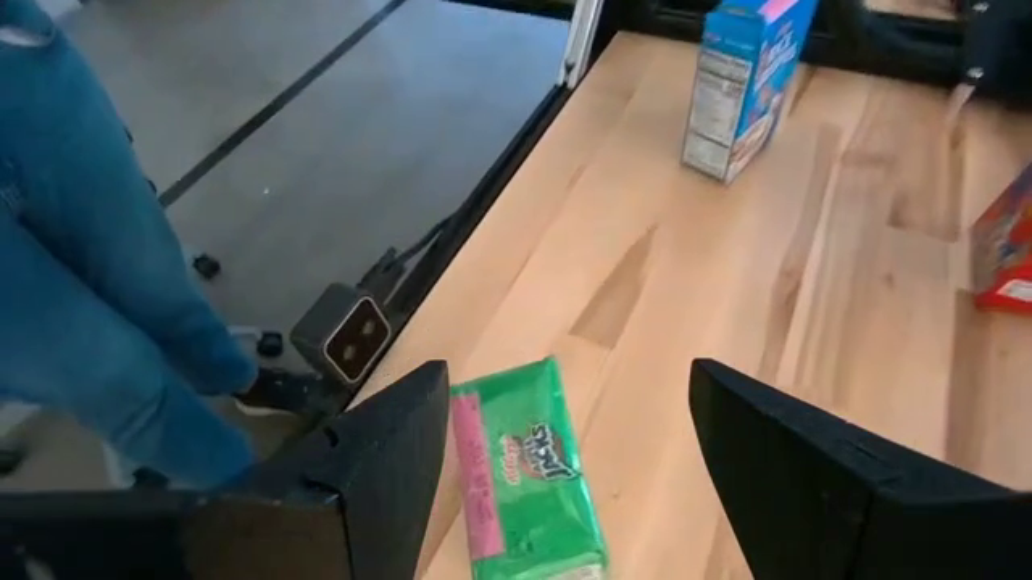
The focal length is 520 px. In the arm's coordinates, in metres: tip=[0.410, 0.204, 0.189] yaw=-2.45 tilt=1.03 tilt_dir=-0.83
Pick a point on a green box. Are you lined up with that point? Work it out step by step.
Green box: pixel (524, 468)
Where the gripper would land if lowered vertically: (579, 490)
Error right in the picture: about -0.018 m
Error up in the picture: about 0.007 m
Picture right, in the arm's axes = (cos(yaw), sin(yaw)) = (cos(-2.45), sin(-2.45)) = (-0.770, -0.638)
Picture up, in the arm's axes = (-sin(yaw), cos(yaw)) = (0.638, -0.770)
Move = error right * picture right + error up * picture up = -0.018 * (-0.770, -0.638) + 0.007 * (0.638, -0.770) = (0.018, 0.006) m
Target = tip + move = (0.410, 0.204) + (0.018, 0.006) = (0.428, 0.210) m
Distance to move = sqrt(0.018^2 + 0.006^2) = 0.019 m
Lined up (within 0.02 m)? 0.019 < 0.02, so yes
